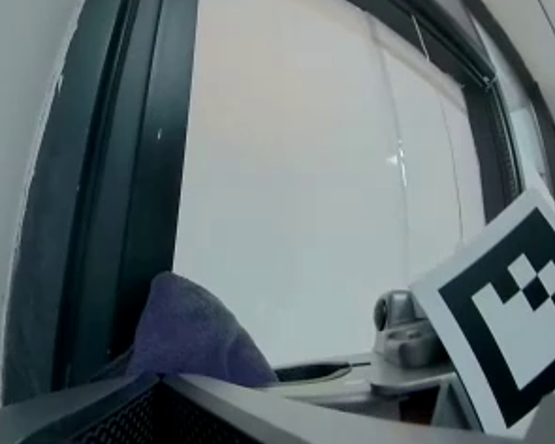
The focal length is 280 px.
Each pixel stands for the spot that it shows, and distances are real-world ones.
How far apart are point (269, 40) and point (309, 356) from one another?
41.6cm

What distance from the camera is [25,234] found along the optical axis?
11.3cm

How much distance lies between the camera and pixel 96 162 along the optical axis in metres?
0.151

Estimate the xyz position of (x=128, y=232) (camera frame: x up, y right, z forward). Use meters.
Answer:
(-0.006, -0.089, 0.158)

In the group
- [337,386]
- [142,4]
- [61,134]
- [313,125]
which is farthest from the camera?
[313,125]

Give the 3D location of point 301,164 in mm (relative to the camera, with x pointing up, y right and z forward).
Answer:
(70, 31, 367)

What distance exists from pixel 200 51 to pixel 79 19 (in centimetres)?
18.1

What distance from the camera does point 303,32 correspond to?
1.415 ft

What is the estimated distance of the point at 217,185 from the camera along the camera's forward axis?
294mm

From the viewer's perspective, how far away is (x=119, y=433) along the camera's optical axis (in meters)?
0.065

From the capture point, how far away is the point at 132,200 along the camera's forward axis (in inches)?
6.40

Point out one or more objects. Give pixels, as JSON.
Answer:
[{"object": "cloth", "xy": [196, 326]}]

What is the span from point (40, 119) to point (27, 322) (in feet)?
0.404

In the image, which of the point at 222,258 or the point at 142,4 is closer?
the point at 142,4

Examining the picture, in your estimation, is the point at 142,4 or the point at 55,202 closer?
the point at 55,202

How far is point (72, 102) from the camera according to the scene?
0.460 ft

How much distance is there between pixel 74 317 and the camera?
0.421 feet

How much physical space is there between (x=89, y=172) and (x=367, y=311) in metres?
0.378
